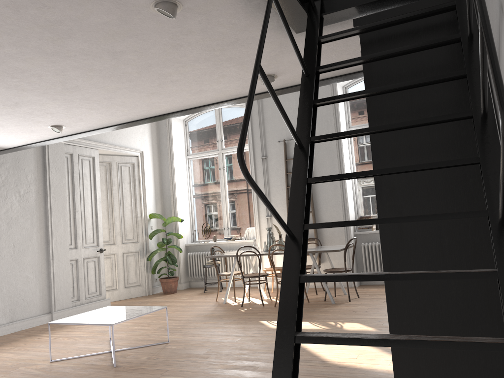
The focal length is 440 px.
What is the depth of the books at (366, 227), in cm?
795.2
